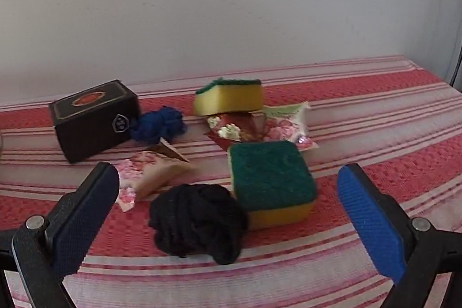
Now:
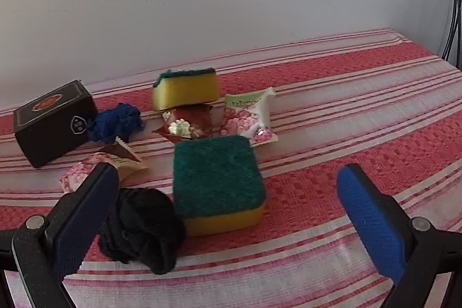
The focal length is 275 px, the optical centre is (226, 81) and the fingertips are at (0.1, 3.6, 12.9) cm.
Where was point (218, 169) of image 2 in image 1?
[275, 168]
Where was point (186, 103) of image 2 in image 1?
[234, 110]
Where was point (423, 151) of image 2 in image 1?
[437, 163]
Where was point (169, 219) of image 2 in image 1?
[238, 211]
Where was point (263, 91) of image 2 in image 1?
[299, 105]
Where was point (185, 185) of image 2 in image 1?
[247, 181]
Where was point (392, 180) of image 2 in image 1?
[413, 185]
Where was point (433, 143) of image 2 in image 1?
[445, 157]
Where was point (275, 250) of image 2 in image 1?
[322, 242]
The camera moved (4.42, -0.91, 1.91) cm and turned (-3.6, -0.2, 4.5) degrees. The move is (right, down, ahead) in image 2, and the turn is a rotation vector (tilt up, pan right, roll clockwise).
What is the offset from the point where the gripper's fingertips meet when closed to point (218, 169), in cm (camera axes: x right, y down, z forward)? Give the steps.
In image 1: (275, 168)
Lens distortion: small
With the camera's turn undone = (275, 168) rotated by (3.6, 0.2, -4.5) degrees = (281, 145)
Shift in x = 281 - 218 = 63 px
Pixels from centre = 281 - 226 = 55 px
Depth = (focal length × move right - pixels from centre × move ahead) / shift = (275 × 4.42 - 55 × 1.91) / 63 = (1215.5 - 105.05) / 63 = 1110.45 / 63 = 17.6 cm
Right of the camera ≈ -0.5 cm
Down from the camera ≈ 5.8 cm
From the fingertips = (right, down, depth) - fingertips = (-0.5, 5.8, 17.6) - (0.1, 3.6, 12.9) = (-0.6, 2.2, 4.7) cm
Between the fingers? no
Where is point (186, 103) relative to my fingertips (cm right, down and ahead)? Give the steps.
In image 1: (234, 110)
Lens distortion: small
With the camera's turn undone = (234, 110) rotated by (3.6, 0.2, -4.5) degrees = (236, 92)
Shift in x = 236 - 186 = 50 px
Pixels from centre = 236 - 226 = 10 px
Depth = (focal length × move right - pixels from centre × move ahead) / shift = (275 × 4.42 - 10 × 1.91) / 50 = (1215.5 - 19.1) / 50 = 1196.4 / 50 = 23.9 cm
Right of the camera = (x - centre x) × depth / focal length = (186 - 226) × 23.9 / 275 = -3.5 cm
Down from the camera = (y - centre y) × depth / focal length = (103 - 81) × 23.9 / 275 = 1.9 cm
From the fingertips = (right, down, depth) - fingertips = (-3.5, 1.9, 23.9) - (0.1, 3.6, 12.9) = (-3.6, -1.7, 11.0) cm
Between the fingers? no
